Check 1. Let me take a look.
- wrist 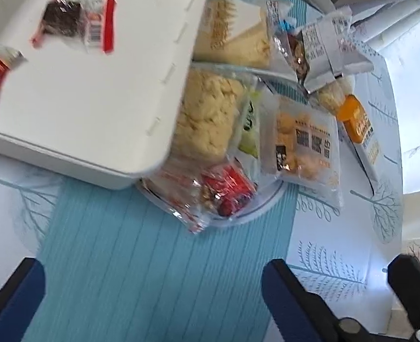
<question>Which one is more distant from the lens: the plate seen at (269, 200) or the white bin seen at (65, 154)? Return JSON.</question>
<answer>{"estimate": "plate"}</answer>
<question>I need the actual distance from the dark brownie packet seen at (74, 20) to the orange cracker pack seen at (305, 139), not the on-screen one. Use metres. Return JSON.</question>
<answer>{"estimate_m": 0.267}</answer>
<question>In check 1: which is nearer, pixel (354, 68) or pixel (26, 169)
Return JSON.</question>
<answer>{"estimate": "pixel (26, 169)"}</answer>
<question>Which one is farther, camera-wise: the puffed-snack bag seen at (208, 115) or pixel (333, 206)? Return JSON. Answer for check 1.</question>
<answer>{"estimate": "pixel (333, 206)"}</answer>
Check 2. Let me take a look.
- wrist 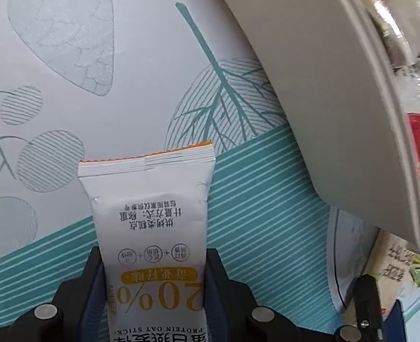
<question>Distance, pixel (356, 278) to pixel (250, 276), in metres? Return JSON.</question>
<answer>{"estimate_m": 0.079}</answer>
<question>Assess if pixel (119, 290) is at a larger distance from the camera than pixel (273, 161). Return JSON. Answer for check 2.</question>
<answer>{"estimate": false}</answer>
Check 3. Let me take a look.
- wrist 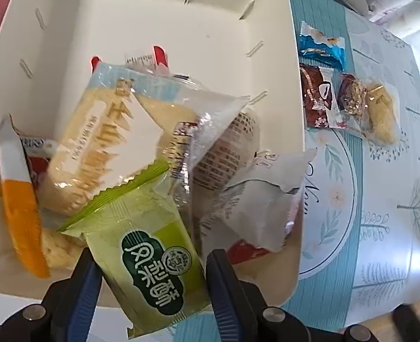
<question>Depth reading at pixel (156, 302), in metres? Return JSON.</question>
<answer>{"estimate_m": 0.102}</answer>
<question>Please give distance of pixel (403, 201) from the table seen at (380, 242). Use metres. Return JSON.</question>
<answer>{"estimate_m": 0.083}</answer>
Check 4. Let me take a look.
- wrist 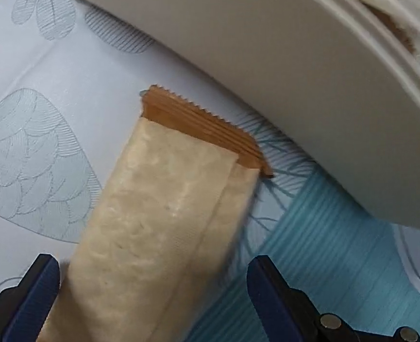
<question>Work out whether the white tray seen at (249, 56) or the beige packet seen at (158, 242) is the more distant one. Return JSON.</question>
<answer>{"estimate": "beige packet"}</answer>
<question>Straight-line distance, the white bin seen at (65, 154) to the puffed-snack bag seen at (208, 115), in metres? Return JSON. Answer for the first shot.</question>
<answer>{"estimate_m": 0.129}</answer>
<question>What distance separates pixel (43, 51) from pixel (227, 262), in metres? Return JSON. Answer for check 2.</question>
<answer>{"estimate_m": 0.129}</answer>
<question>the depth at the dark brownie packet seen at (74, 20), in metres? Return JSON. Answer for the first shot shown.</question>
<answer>{"estimate_m": 0.263}</answer>
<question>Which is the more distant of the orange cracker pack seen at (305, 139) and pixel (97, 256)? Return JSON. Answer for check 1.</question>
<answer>{"estimate": "orange cracker pack seen at (305, 139)"}</answer>
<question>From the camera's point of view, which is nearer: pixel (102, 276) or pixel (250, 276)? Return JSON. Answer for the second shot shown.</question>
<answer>{"estimate": "pixel (102, 276)"}</answer>
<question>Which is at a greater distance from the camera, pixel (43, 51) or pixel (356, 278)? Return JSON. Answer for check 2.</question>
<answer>{"estimate": "pixel (356, 278)"}</answer>
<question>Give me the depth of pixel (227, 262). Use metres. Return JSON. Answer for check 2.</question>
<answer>{"estimate_m": 0.138}</answer>
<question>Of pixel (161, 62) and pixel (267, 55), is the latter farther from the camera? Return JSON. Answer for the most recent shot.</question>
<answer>{"estimate": false}</answer>
